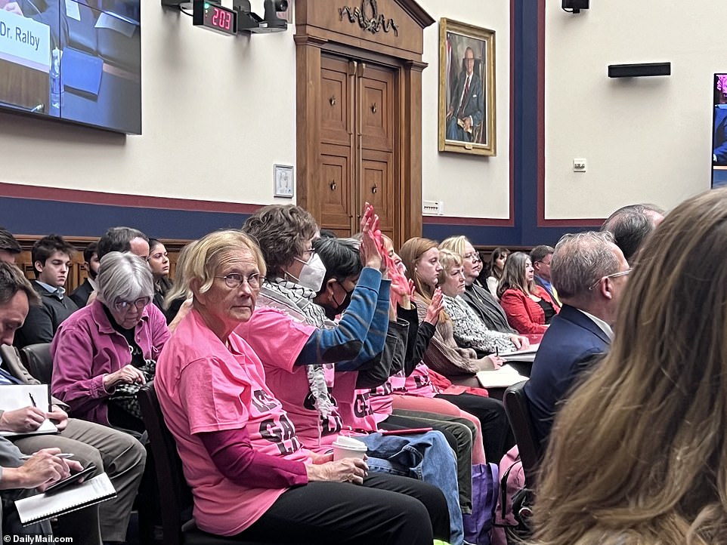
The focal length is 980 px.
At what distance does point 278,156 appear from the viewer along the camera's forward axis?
27.3 ft

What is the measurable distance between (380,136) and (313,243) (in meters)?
5.98

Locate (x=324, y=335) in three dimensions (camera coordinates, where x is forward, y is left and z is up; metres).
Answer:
(3.16, 0.12, -0.20)

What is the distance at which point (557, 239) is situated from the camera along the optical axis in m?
11.5

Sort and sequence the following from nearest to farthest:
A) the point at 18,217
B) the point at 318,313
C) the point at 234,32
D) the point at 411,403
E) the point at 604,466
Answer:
the point at 604,466 → the point at 318,313 → the point at 411,403 → the point at 18,217 → the point at 234,32

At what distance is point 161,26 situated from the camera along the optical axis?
715 cm

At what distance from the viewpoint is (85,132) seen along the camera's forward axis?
657 centimetres

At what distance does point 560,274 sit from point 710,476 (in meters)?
2.14

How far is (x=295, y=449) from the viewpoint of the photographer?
2.93 m

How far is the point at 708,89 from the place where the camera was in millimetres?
11188

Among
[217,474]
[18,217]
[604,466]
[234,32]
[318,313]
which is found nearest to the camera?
[604,466]

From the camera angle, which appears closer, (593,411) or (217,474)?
(593,411)

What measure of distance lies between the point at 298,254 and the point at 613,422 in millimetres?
2565

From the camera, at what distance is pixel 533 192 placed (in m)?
11.6

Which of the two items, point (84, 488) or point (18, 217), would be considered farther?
point (18, 217)

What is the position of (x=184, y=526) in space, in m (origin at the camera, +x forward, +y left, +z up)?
(2.74, 0.50, -0.71)

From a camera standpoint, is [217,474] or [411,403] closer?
[217,474]

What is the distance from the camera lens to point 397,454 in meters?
3.47

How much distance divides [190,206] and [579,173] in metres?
5.67

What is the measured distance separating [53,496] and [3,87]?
3.59 metres

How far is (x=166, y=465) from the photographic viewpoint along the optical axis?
272cm

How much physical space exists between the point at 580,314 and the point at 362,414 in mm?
1160

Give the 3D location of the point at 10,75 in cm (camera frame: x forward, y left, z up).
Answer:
(571, 205, 115)
